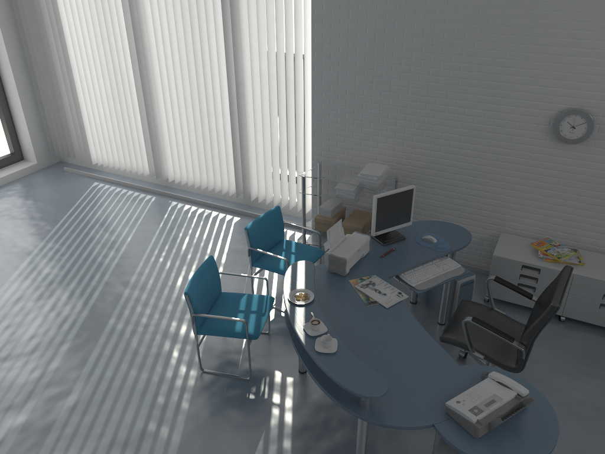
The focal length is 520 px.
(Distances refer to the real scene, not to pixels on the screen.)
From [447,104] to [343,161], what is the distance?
1.16 m

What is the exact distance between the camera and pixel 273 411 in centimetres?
354

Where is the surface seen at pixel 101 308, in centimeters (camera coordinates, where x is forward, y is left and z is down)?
(454, 174, 71)

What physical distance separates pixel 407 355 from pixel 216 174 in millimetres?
3823

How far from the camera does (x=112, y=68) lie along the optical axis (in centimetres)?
620

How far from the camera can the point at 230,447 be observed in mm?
3301

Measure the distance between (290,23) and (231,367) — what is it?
3162 millimetres

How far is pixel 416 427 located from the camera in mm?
2503

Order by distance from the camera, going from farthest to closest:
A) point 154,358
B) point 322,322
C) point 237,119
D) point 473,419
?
point 237,119
point 154,358
point 322,322
point 473,419

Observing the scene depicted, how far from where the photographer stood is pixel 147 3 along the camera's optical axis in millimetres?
5543

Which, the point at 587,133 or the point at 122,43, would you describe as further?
the point at 122,43

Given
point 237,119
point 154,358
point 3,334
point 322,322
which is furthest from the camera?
point 237,119

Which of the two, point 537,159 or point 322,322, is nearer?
point 322,322

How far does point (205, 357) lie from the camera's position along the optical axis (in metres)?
4.01

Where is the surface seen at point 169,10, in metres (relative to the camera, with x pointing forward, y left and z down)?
(5.44, 1.38, -2.25)

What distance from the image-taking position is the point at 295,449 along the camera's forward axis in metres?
3.28

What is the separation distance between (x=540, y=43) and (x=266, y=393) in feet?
10.7

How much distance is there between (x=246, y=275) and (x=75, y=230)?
8.98ft

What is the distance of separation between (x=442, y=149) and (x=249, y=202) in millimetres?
2488

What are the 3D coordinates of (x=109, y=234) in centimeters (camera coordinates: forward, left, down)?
(568, 209, 9)

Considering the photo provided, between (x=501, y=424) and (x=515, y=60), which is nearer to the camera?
(x=501, y=424)

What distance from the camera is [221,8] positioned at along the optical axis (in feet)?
17.2

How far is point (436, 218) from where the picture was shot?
16.3ft
